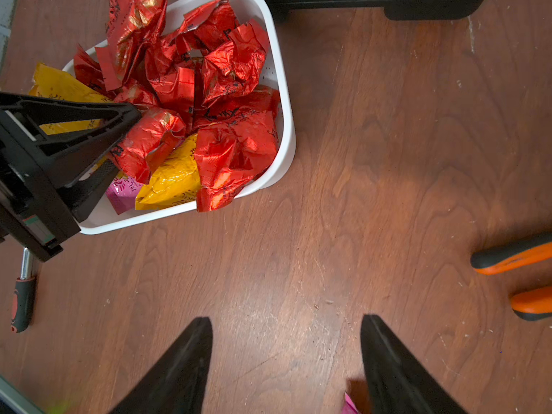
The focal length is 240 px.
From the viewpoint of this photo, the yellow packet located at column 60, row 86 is 20 centimetres away.
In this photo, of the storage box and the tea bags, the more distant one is the tea bags.
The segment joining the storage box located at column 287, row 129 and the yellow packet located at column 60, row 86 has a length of 20 centimetres.
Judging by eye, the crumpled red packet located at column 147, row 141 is 18 centimetres from the camera.
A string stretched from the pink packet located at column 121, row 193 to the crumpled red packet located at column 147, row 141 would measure 11 centimetres.
